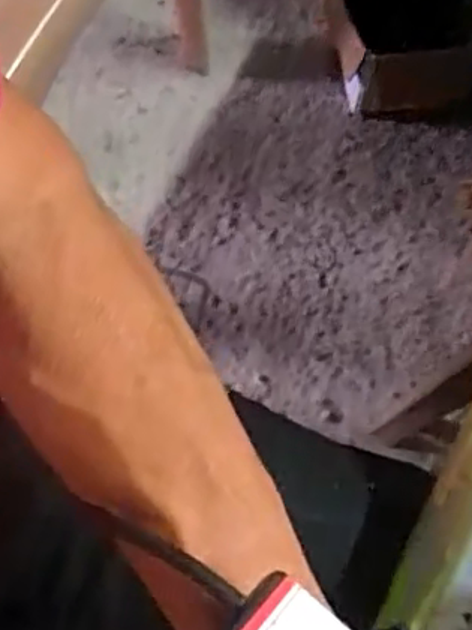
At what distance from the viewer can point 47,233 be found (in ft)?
0.800

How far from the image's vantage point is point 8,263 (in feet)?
0.780

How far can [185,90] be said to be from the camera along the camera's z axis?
1.012m

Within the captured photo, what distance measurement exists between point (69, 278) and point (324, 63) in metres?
0.831

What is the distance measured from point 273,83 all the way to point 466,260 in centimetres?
31.9

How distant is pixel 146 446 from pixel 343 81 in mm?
807

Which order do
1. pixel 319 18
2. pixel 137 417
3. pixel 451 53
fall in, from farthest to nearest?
pixel 319 18 > pixel 451 53 > pixel 137 417

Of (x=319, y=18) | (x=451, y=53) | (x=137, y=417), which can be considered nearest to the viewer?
(x=137, y=417)

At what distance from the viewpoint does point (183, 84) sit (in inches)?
39.77

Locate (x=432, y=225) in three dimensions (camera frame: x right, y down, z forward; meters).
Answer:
(0.231, -0.106, 0.976)

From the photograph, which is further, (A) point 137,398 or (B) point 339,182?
(B) point 339,182

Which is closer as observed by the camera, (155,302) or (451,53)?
(155,302)

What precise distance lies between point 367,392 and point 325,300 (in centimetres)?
11.2

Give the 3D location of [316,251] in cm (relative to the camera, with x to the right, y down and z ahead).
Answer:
(9.3, -7.5, 95.8)

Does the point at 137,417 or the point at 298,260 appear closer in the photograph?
the point at 137,417

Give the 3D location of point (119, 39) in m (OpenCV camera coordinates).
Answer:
(-0.148, -0.348, 1.026)

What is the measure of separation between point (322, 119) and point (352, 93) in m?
0.047

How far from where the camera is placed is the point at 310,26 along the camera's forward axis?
101.4 centimetres

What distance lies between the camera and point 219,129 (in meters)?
1.001

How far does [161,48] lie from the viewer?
1020 mm

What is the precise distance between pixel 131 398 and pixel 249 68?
2.785 ft

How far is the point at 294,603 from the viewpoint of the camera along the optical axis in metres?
0.216

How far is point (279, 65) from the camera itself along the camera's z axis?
1.020 m
